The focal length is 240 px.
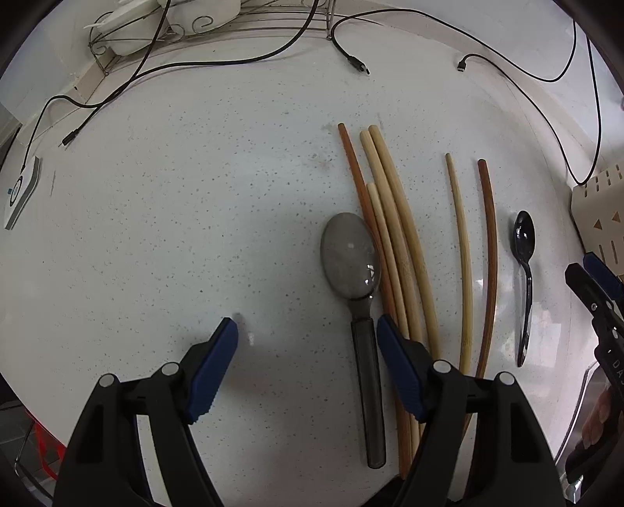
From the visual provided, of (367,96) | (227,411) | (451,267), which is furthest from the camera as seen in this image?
(367,96)

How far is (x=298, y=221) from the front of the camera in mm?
136

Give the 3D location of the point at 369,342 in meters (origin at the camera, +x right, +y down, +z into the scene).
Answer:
(0.033, 0.043, 0.121)

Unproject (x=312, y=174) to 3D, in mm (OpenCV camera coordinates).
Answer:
(3, -54, 141)

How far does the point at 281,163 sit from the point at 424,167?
10.1 centimetres

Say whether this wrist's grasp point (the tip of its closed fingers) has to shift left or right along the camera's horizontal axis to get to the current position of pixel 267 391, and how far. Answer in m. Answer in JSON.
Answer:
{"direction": "left", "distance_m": 0.023}

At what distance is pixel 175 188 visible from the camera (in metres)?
0.135

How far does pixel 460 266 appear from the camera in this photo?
137 millimetres

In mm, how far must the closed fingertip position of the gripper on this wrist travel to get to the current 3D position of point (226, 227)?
72

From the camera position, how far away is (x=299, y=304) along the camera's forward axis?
0.419 feet

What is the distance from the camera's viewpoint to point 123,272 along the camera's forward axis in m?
0.123

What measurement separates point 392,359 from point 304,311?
0.178 ft

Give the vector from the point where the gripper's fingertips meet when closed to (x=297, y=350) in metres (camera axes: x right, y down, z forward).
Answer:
(-0.006, 0.013, -0.007)

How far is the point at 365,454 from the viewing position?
4.45 inches

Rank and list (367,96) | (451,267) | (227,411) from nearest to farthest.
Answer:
(227,411) < (451,267) < (367,96)

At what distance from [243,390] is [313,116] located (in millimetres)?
185

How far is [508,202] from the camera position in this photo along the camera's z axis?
151 mm

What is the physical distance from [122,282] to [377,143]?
195mm

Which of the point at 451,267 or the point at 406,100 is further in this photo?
the point at 406,100

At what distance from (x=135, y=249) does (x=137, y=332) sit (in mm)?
54

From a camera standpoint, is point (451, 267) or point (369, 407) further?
point (451, 267)

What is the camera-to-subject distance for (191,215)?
0.133 metres

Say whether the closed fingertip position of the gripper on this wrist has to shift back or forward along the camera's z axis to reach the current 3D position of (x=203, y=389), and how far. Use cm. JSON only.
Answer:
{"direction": "back", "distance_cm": 6.4}

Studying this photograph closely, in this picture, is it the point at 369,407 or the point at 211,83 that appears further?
the point at 211,83

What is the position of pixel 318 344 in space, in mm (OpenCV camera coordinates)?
(5, 45, 125)

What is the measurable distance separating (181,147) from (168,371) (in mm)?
149

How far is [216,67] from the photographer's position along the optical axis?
0.519 feet
